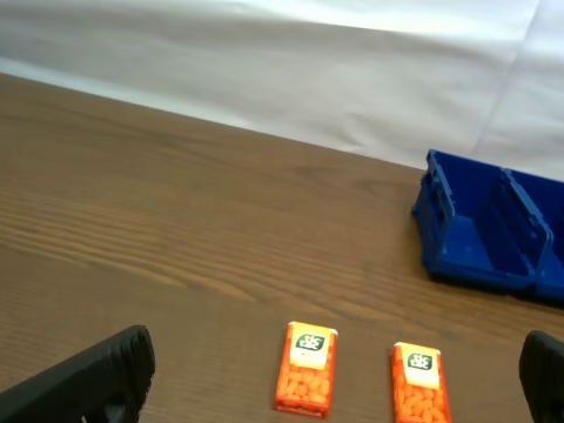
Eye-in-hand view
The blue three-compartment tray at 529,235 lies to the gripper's right.
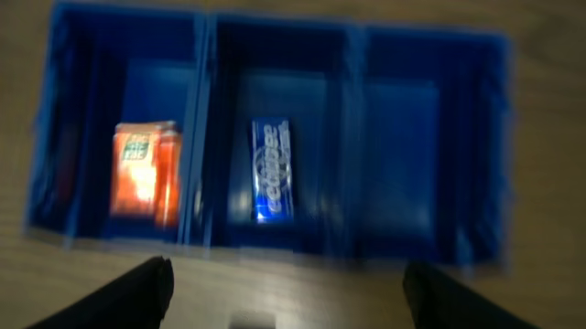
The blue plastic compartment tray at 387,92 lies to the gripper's right.
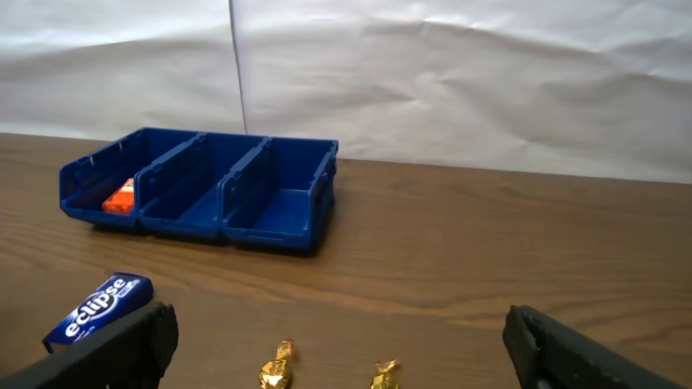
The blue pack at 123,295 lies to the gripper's left.
